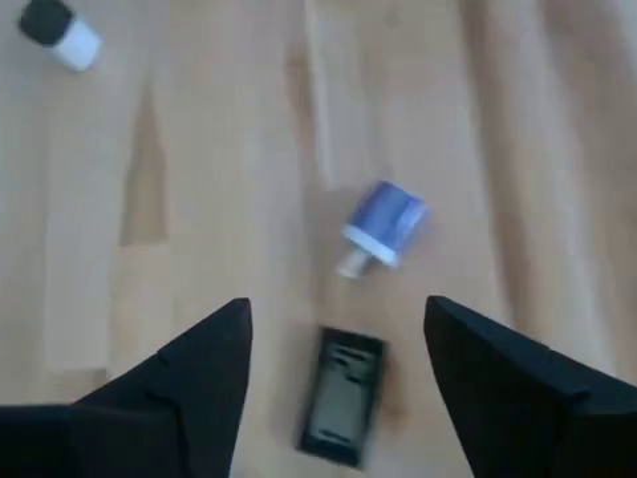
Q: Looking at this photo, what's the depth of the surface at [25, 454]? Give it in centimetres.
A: I'd say 3.5 cm.
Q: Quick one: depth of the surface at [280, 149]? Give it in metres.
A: The camera is 0.251 m from the surface at [280, 149].
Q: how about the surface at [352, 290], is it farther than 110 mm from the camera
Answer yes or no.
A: Yes.
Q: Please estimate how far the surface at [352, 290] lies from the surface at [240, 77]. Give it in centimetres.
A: About 14.6 cm, straight-line.
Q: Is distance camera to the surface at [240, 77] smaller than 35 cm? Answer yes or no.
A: Yes.
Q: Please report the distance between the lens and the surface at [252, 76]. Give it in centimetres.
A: About 26.1 cm from the camera.
